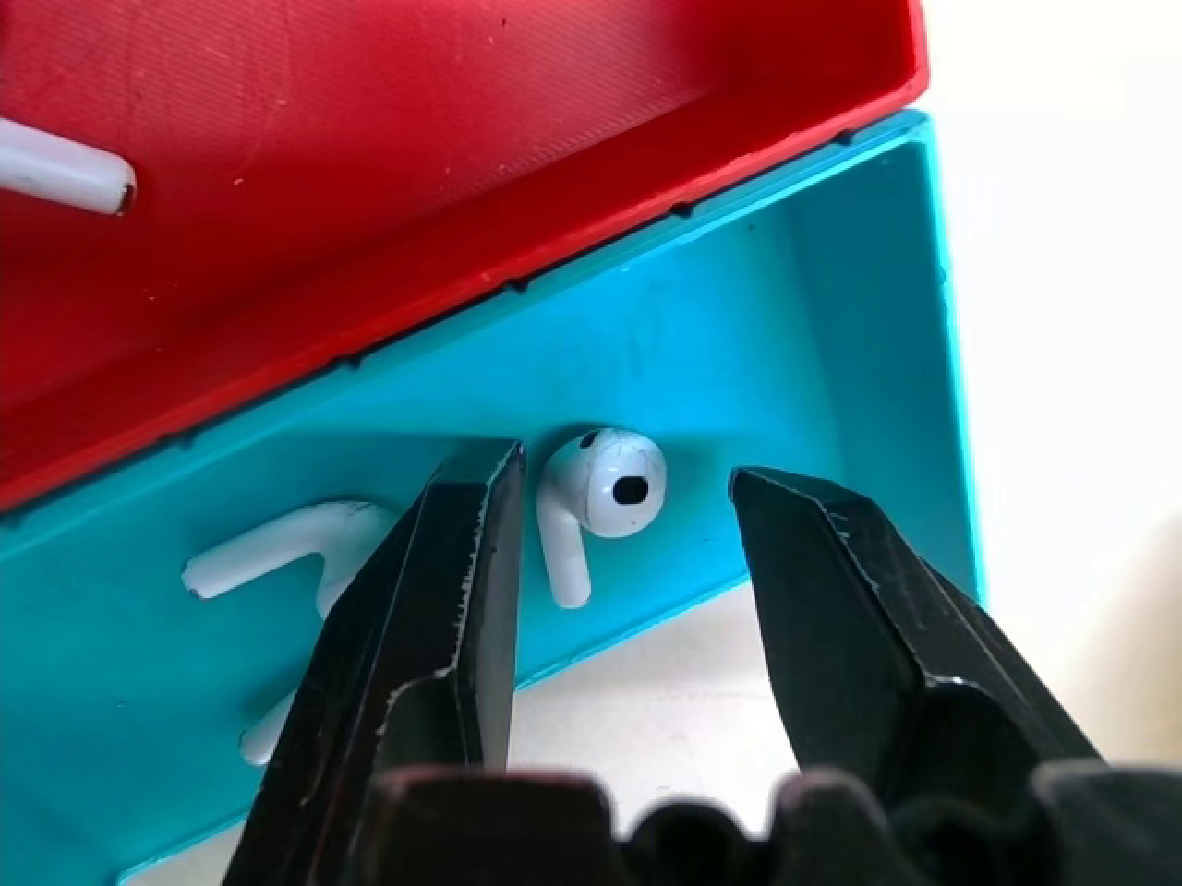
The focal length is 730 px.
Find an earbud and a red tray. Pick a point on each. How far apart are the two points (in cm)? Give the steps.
Earbud: pixel (601, 488), depth ~ 9.6 cm
Red tray: pixel (359, 167), depth ~ 8.4 cm
Gap in the image plane ~ 4.8 cm
Depth gap = 9.6 - 8.4 = 1.2 cm
Straight-line distance = sqrt(gap in the image plane**2 + depth gap**2) = sqrt(4.8**2 + 1.2**2) = 4.9 cm
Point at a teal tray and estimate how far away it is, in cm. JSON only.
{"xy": [765, 327], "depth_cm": 10.1}
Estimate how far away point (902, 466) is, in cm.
9.2
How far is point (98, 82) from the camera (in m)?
0.07
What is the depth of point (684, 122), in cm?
8.1
